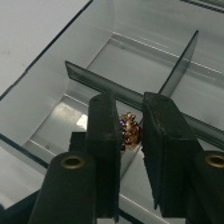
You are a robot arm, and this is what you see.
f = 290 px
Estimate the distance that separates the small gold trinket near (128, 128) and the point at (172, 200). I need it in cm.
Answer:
2.8
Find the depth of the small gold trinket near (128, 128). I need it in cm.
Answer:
9.6
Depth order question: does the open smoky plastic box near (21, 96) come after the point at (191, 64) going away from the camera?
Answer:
no
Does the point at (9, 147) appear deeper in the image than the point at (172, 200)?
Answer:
yes
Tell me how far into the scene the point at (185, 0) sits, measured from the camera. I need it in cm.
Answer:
16.7
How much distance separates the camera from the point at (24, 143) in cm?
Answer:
17.1
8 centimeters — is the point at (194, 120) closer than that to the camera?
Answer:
no
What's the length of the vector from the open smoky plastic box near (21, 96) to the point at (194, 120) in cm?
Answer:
9.0
